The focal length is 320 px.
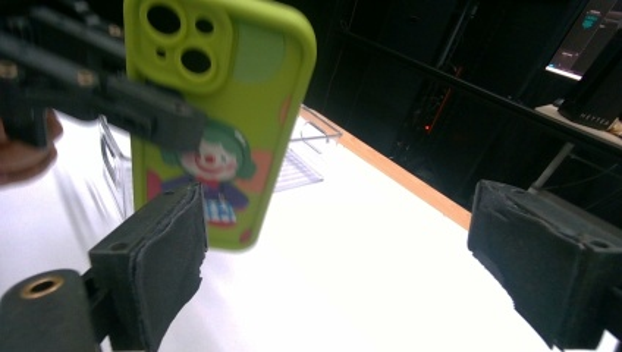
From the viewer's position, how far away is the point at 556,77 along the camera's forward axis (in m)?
1.32

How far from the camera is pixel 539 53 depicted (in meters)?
1.29

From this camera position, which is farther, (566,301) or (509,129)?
(509,129)

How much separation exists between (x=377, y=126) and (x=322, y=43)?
508mm

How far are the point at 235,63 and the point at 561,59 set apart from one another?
5.344 feet

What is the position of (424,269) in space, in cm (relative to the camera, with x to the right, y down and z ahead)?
(12.5, 10.2, 34.7)

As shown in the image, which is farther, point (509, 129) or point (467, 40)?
point (467, 40)

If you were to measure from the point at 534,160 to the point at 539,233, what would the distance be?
167.5 cm

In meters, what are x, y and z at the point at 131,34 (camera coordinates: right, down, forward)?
(-0.068, -0.054, 0.120)

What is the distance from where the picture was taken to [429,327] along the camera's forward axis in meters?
0.28

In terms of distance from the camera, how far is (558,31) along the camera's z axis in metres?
1.25

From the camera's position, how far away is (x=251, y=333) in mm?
234

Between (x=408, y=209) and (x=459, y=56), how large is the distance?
158.3 cm

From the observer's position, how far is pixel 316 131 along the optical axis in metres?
0.58

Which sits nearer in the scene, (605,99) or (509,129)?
(605,99)

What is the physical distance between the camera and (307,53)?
127mm

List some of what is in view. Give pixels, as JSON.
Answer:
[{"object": "clear tray", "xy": [299, 156]}]

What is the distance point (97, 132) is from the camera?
392 mm
